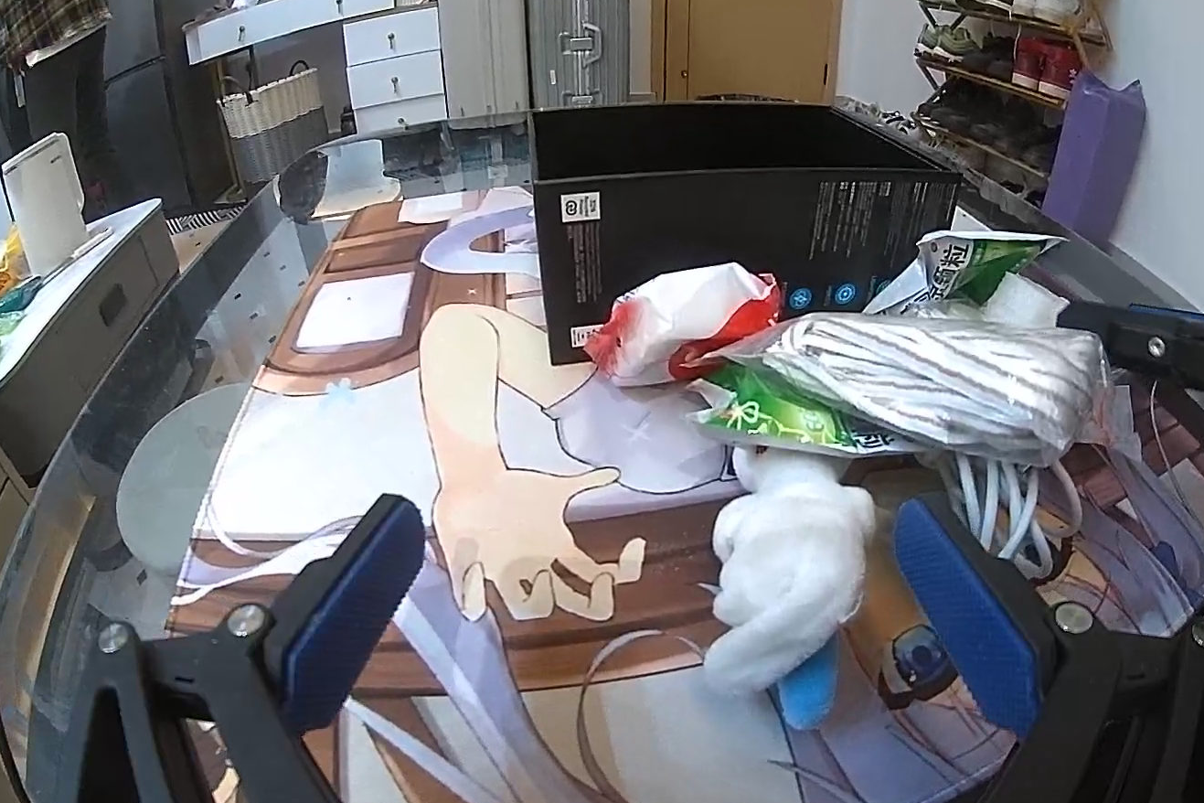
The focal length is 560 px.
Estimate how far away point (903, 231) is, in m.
0.218
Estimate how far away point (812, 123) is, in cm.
30.1
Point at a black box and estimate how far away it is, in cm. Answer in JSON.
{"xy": [819, 198], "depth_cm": 20.0}
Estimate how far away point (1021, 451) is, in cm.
10.6
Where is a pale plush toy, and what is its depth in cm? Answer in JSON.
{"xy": [789, 541], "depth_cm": 10.4}
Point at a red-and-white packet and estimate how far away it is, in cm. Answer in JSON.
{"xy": [662, 331], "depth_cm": 16.4}
